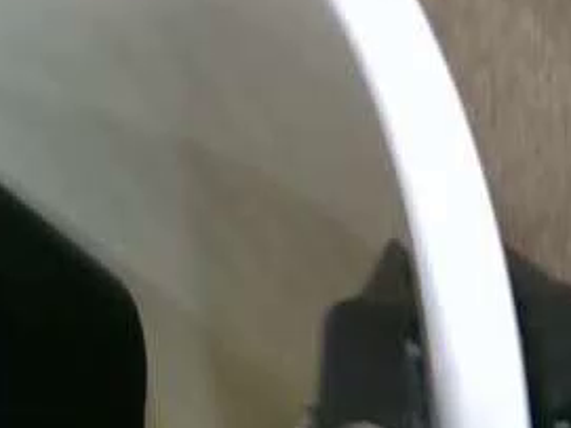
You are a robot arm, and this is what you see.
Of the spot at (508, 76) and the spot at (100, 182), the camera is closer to the spot at (100, 182).
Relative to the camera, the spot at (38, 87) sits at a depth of 20 centimetres.
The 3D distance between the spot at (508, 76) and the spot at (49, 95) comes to 26 centimetres.
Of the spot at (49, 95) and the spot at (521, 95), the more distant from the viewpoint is the spot at (521, 95).
